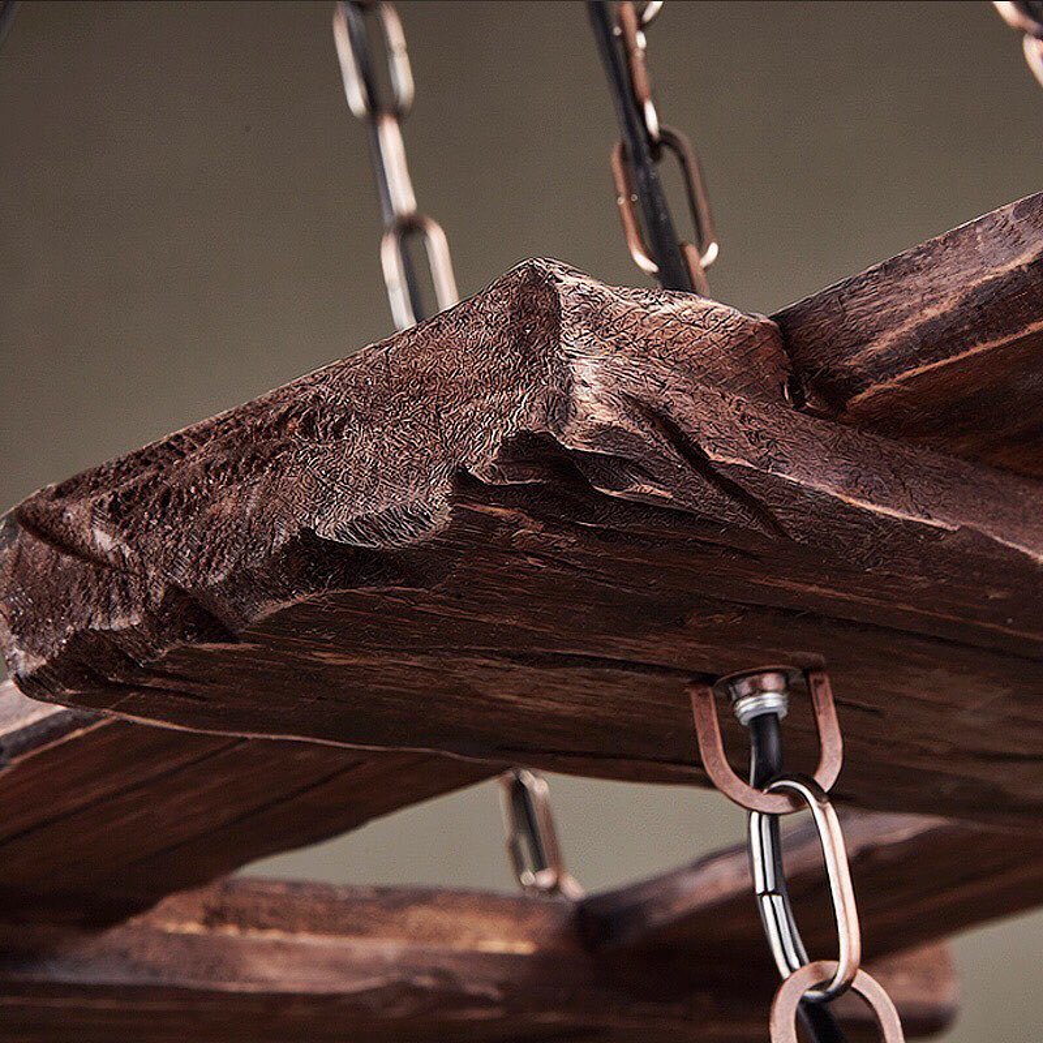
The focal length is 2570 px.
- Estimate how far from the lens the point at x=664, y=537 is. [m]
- 0.353 m
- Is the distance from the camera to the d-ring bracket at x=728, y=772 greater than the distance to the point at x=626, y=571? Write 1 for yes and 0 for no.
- 1
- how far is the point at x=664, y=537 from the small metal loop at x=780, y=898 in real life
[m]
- 0.097 m
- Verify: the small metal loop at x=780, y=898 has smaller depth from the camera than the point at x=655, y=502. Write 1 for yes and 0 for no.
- 0
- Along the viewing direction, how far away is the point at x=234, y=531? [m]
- 0.361 m
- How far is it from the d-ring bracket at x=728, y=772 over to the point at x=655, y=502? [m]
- 0.093 m
